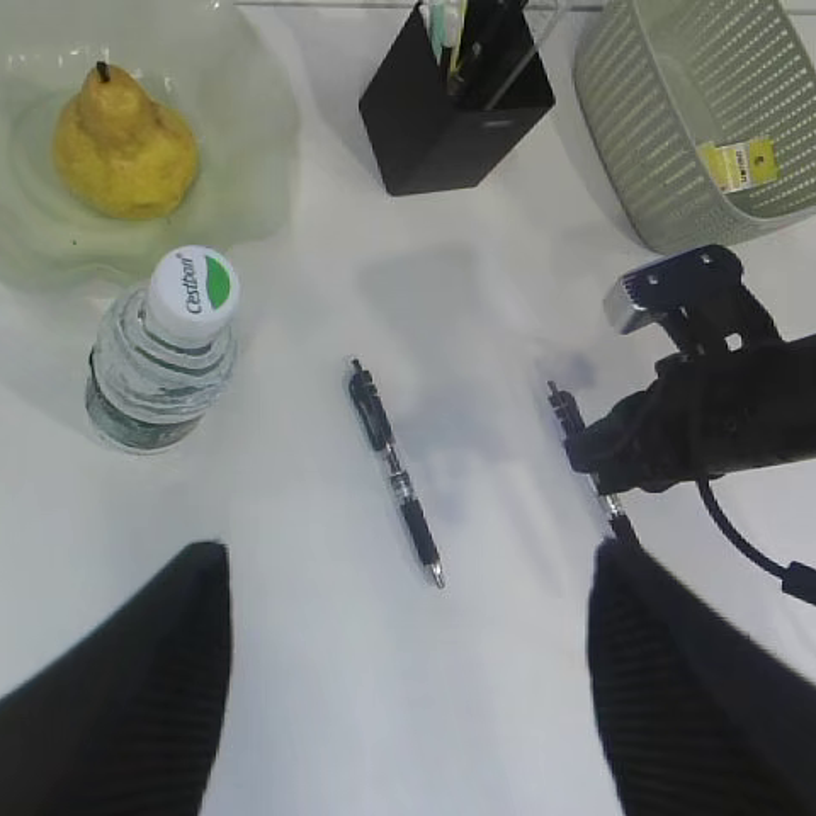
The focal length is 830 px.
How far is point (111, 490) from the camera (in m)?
0.446
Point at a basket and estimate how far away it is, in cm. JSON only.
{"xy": [658, 75], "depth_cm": 57.0}
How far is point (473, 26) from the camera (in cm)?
51.7
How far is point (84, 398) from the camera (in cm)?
45.3
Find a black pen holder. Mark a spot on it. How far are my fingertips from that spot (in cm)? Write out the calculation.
Where the fingertips would meet: at (413, 599), depth ≈ 12.0 cm
Black pen holder: at (432, 143), depth ≈ 51.2 cm
Forward = object depth − fingertip depth = 51.2 − 12.0 = 39.2 cm
Right of the fingertips ≈ 1.9 cm
Down from the fingertips ≈ -17.6 cm
Distance = √(forward² + right² + down²) = √(39.2² + 1.9² + (-17.6)²) = 43.0 cm
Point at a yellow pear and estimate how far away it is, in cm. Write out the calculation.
Position in the image: (126, 153)
Edges: (87, 203), (159, 104)
Size in pixels = √((159 − 87)² + (203 − 104)²) = 122 px
Physical size ≈ 6.7 cm
Depth = focal length × physical size / size in pixels = 830 × 6.7 / 122 = 45.6 cm
